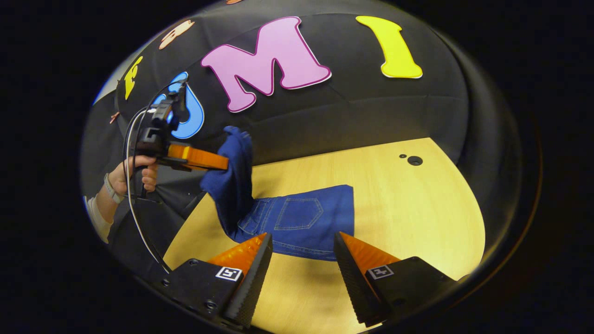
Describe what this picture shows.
A wide-angle view over a table shows an open gripper in front of a pair of blue jeans, while a person at the left holds another gripper by the raised end of the jeans, with big colourful letters on a dark backdrop behind.
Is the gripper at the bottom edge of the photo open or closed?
The gripper is open, with a gap between its two jaws.
Order point <252, 118> and the jeans at <315, 221> by distance to the camera: which is closest?
The jeans at <315, 221>.
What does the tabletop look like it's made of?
Light-coloured wood or wood laminate
